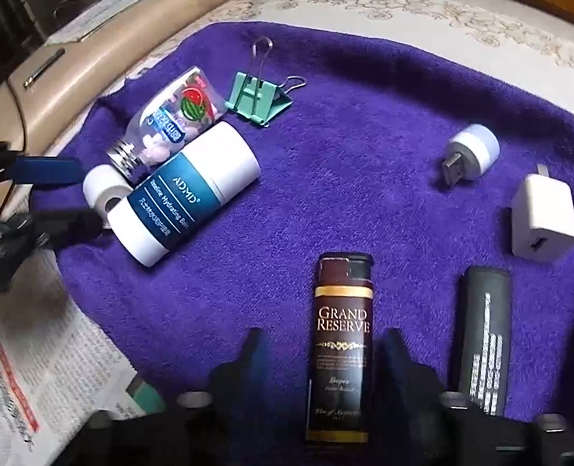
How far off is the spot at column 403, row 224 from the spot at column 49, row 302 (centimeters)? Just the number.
21.6
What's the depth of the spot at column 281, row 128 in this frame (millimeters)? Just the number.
191
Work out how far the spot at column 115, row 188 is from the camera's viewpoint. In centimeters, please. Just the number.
16.7
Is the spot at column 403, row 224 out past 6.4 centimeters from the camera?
yes
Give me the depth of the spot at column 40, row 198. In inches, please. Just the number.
6.9
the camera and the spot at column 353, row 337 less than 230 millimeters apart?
yes
